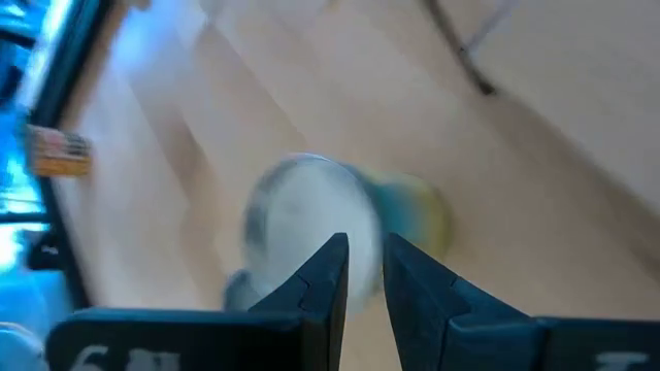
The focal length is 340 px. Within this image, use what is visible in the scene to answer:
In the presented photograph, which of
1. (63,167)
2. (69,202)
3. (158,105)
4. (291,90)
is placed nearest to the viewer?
(291,90)

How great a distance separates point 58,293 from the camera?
18.47 inches

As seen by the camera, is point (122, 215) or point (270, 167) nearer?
point (270, 167)

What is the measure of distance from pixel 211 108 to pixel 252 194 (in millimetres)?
101

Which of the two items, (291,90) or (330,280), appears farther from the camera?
(291,90)

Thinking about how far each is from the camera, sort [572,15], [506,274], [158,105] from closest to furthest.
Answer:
1. [572,15]
2. [506,274]
3. [158,105]

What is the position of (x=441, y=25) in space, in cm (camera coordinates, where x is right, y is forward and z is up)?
(6.8, 20.6, 10.1)

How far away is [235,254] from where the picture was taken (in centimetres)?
29.8

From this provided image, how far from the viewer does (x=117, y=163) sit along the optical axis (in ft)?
1.379

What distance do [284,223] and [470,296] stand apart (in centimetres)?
9.1

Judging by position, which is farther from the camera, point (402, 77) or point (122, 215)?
point (122, 215)

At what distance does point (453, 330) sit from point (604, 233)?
0.499 ft

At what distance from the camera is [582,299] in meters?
0.163

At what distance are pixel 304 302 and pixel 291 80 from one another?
23.7 cm

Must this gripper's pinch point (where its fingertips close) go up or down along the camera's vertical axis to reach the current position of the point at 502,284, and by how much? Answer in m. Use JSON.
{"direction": "down", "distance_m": 0.034}

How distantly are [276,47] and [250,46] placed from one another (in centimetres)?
3.4

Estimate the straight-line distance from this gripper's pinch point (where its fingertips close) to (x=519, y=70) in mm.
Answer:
104

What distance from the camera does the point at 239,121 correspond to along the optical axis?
0.987ft

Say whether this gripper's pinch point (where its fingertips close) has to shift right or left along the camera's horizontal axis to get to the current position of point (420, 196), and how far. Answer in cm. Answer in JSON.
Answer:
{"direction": "right", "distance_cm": 4.2}

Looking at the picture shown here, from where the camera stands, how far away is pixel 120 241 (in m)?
0.408

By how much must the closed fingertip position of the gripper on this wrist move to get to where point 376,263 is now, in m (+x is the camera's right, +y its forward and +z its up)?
(0.006, 0.010, -0.008)

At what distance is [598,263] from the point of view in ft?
0.525

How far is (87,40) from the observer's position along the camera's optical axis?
46.2cm

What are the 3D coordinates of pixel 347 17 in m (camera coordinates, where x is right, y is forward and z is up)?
(0.010, 0.244, 0.126)

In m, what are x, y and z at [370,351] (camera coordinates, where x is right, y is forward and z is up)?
(0.026, 0.224, -0.110)

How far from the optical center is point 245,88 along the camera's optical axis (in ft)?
0.979

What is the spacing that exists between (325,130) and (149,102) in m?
0.254
